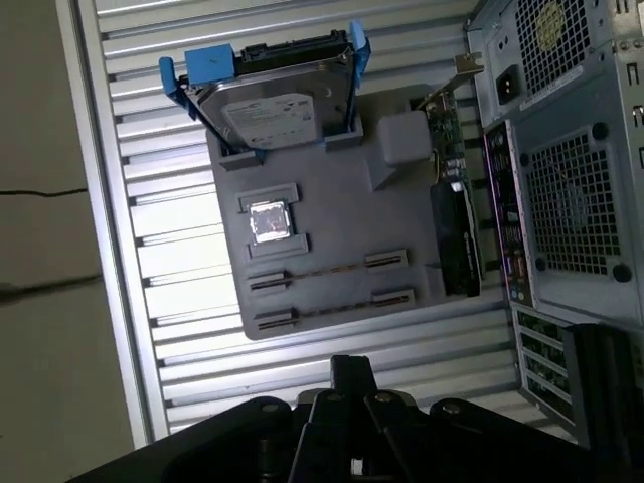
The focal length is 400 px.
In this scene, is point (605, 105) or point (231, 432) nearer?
point (231, 432)

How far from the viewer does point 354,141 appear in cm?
35.1

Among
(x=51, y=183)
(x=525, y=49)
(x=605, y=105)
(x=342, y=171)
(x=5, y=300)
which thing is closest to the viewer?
(x=605, y=105)

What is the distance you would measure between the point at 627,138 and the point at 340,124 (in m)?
0.195

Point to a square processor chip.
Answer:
(269,222)

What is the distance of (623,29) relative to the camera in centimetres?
20.5

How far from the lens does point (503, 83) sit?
34.1 centimetres

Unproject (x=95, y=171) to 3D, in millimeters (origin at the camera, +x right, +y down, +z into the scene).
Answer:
(-217, -71, 376)

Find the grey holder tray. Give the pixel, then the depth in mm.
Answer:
(332, 201), 370 mm

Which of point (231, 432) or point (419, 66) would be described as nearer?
point (231, 432)

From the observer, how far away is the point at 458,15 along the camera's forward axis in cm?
37.3

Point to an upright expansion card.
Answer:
(455,215)

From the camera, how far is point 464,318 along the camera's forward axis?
37.9 centimetres

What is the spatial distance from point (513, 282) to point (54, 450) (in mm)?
1443

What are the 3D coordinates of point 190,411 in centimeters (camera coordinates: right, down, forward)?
(-12.8, 16.0, 38.3)

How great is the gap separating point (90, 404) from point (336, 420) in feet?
4.526

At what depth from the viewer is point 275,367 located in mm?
381

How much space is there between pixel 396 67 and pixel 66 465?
146.9 centimetres

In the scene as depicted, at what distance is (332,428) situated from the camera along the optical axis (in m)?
0.095

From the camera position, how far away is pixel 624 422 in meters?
0.228
